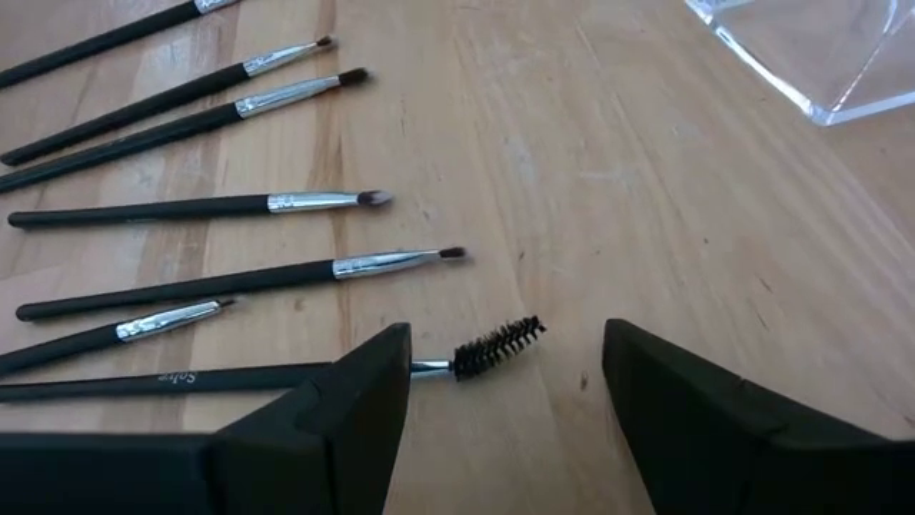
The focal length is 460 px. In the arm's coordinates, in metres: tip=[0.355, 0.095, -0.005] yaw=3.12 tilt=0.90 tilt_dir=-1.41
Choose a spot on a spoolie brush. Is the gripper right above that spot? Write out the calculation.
Spoolie brush: pixel (498, 345)
Going straight down, the gripper lands at: (505, 339)
Error right in the image ≈ -0.002 m
Error up in the image ≈ -0.001 m
Image right, in the arm's axes = (cos(yaw), sin(yaw)) = (cos(3.12), sin(3.12)) = (-1.000, 0.022)
Image up, in the arm's axes = (-sin(yaw), cos(yaw)) = (-0.022, -1.000)
Move = error right × image right + error up × image up = -0.002 × (-1.000, 0.022) + (-0.001) × (-0.022, -1.000) = (0.002, 0.001) m
Target = tip + move = (0.355, 0.095) + (0.002, 0.001) = (0.357, 0.096) m
Distance to move = √(0.002² + 0.001²) = 0.002 m
Lined up (within 0.02 m)? 0.002 < 0.02, so yes
